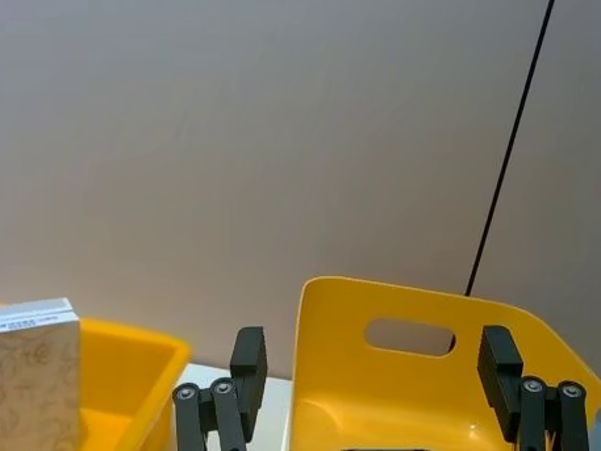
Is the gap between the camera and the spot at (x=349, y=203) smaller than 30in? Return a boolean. true
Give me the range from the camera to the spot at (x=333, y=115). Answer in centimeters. 40.8cm
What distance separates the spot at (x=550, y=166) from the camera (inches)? 15.9in
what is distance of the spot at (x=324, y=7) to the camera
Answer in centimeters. 38.6cm
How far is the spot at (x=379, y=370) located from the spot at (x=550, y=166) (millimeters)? 223mm
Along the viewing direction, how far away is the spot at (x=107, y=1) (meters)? 0.398m
